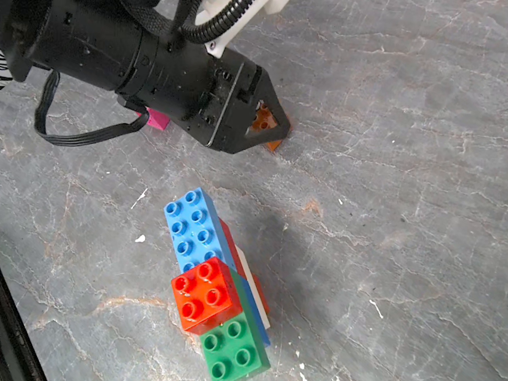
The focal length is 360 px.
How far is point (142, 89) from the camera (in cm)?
23.5
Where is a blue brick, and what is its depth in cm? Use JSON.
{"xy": [192, 218], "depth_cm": 25.0}
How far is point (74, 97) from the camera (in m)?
0.47
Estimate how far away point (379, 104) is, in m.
0.34
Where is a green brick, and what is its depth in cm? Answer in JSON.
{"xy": [231, 345], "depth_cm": 21.3}
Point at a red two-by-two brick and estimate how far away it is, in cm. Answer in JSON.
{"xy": [206, 296], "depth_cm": 20.4}
